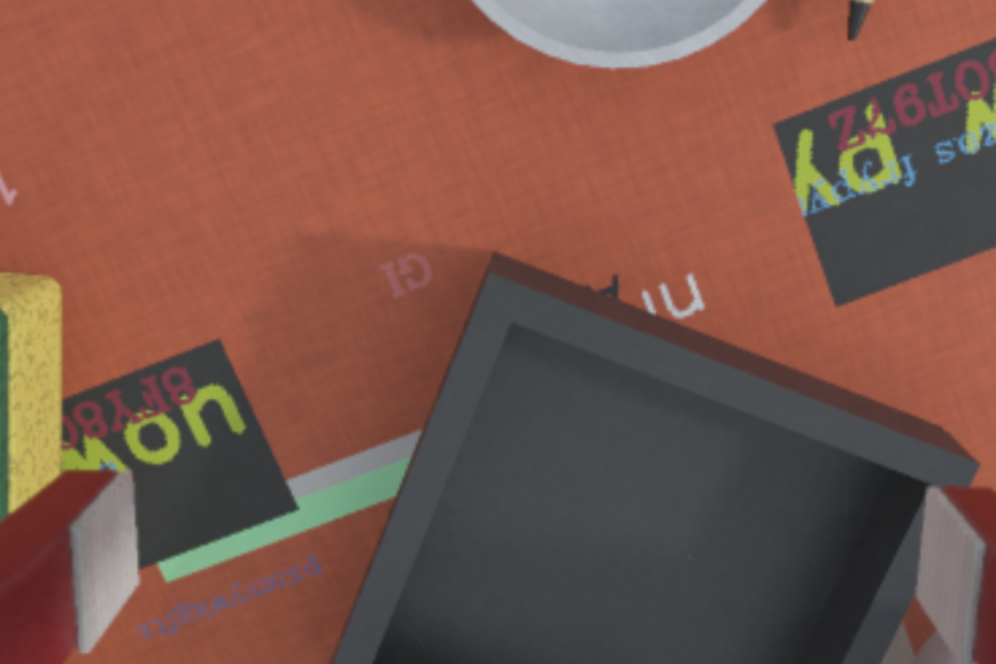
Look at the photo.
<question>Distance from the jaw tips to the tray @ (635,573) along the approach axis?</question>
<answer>133 mm</answer>
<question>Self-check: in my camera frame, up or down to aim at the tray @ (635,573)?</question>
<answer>Down</answer>
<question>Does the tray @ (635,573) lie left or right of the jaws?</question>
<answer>Right</answer>
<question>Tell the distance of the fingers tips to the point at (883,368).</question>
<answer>160 mm</answer>
